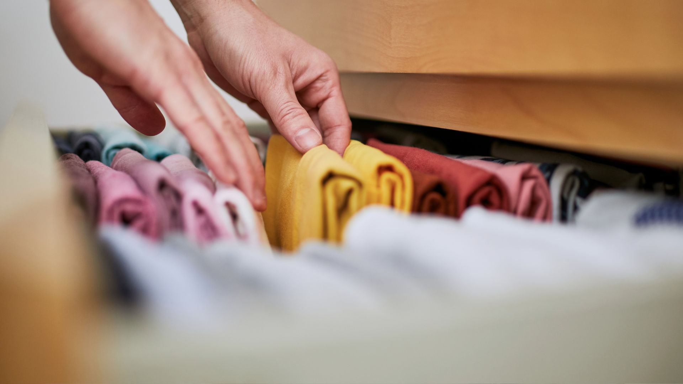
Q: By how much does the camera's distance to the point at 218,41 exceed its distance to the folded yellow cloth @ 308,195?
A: 24.1 cm
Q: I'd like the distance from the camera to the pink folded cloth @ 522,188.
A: 53.6 cm
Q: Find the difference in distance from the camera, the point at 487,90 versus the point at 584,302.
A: 22.7 cm
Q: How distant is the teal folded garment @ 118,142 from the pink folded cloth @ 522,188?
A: 53.4 cm
